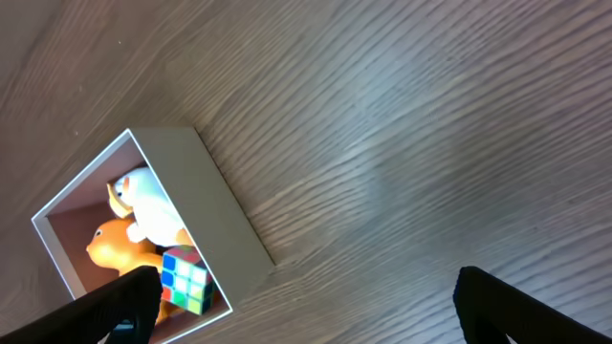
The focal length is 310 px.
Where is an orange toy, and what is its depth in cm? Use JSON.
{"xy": [120, 254], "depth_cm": 35.4}
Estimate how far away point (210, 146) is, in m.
0.36
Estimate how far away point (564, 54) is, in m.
0.24
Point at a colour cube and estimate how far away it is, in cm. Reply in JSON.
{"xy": [187, 285], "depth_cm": 32.5}
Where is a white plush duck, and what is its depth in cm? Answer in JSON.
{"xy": [137, 196], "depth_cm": 31.6}
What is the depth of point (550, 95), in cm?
24.6
